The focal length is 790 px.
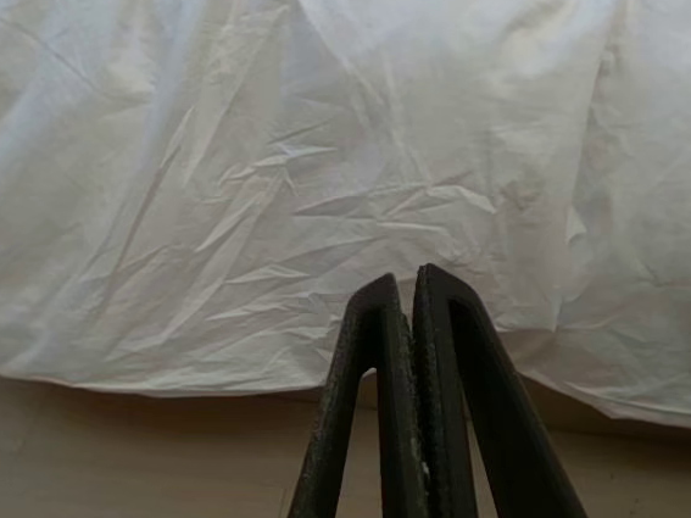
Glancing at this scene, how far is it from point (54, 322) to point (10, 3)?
264mm

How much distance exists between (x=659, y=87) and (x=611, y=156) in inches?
2.20

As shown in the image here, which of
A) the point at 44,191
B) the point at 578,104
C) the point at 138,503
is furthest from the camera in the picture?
the point at 138,503

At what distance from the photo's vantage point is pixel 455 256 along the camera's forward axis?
613 mm

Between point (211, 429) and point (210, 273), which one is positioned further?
point (211, 429)

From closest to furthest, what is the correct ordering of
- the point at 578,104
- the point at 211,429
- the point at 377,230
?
the point at 578,104
the point at 377,230
the point at 211,429

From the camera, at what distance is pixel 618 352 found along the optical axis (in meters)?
0.676

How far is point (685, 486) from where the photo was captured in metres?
0.916

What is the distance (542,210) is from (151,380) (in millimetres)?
365

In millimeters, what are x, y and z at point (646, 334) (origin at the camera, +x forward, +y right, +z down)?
(657, 247, 63)

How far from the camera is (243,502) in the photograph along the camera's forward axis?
915 millimetres

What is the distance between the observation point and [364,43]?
0.589m

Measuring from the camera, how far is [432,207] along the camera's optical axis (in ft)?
1.972

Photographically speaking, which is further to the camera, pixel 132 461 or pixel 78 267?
pixel 132 461

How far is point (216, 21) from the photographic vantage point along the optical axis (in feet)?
2.039

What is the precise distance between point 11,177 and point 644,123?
19.71 inches

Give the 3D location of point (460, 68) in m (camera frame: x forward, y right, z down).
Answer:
(0.571, 0.079, -0.131)

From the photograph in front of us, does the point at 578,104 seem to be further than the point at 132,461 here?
No

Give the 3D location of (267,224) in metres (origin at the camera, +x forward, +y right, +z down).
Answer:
(0.660, -0.064, -0.027)

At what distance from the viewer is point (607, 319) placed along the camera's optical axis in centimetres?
65.5

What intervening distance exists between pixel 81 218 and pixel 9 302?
0.401 feet

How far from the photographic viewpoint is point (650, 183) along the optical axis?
1.931 ft

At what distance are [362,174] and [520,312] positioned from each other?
0.564 ft
